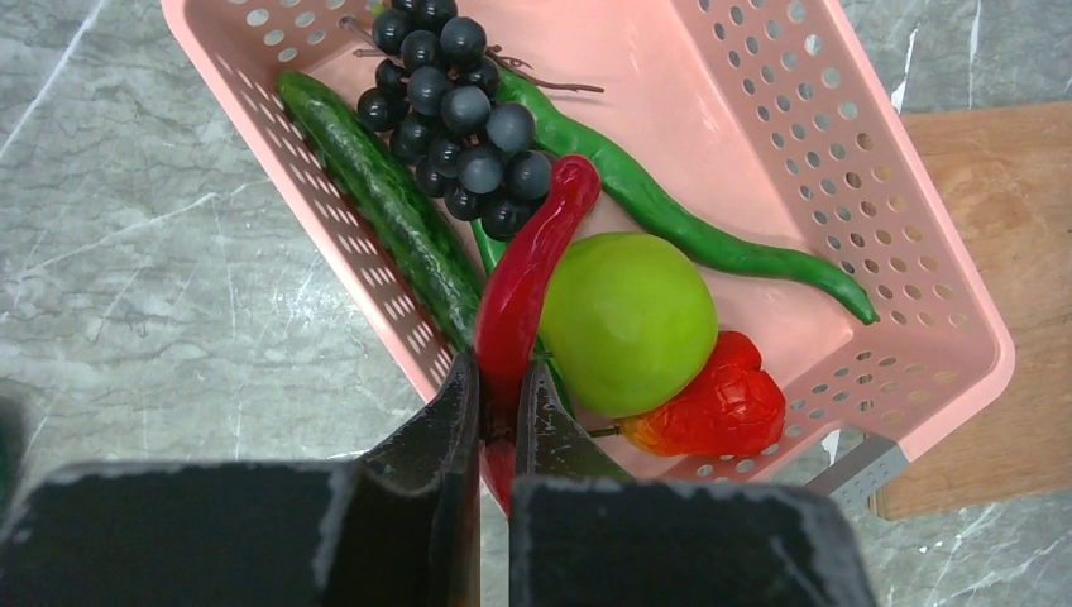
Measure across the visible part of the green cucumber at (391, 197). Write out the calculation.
Physical size ≈ 2.6 cm
Edges: (364, 216), (413, 183)
Size in the image = √((413 − 364)² + (216 − 183)²) = 59 px
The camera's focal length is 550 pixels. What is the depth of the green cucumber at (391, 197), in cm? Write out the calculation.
Distance = focal length × physical size ÷ size in the image = 550 × 2.6 ÷ 59 = 24.2 cm
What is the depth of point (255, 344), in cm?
26.3
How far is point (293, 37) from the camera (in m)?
0.227
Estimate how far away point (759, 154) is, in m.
0.283
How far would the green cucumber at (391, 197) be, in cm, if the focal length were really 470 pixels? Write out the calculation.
Distance = focal length × physical size ÷ size in the image = 470 × 2.6 ÷ 59 = 20.7 cm
